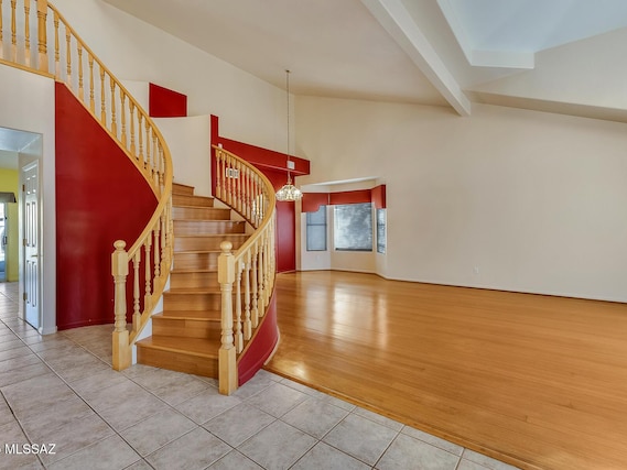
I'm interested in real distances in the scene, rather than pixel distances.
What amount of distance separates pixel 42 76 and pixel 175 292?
10.1ft

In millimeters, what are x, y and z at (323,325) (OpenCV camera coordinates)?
(129, 1158, 3863)

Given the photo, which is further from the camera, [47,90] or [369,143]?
[369,143]

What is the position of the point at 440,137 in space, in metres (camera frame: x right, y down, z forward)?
(2.73, -2.11, 6.50)

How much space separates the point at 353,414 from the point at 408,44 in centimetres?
399

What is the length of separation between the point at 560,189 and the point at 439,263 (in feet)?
8.21

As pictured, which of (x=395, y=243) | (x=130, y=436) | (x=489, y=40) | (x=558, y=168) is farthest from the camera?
(x=395, y=243)

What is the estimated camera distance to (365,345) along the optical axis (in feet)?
10.5

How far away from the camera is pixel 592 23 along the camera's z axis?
155 inches

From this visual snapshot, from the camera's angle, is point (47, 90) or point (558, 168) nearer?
point (47, 90)

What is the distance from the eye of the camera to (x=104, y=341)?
128 inches

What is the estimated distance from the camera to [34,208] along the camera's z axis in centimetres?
379

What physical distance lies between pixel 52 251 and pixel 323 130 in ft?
21.8

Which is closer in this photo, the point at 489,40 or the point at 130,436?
the point at 130,436

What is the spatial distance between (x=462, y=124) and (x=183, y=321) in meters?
6.25

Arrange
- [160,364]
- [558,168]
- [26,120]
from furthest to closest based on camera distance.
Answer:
[558,168], [26,120], [160,364]

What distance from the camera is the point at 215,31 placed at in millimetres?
5728

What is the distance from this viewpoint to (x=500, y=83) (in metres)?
4.96

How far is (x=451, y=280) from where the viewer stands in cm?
649

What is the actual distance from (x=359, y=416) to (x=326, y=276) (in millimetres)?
5806

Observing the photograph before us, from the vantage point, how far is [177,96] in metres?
5.94

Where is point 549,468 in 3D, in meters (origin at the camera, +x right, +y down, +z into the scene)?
(1.24, 1.22, 1.58)

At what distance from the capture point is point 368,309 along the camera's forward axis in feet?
15.1
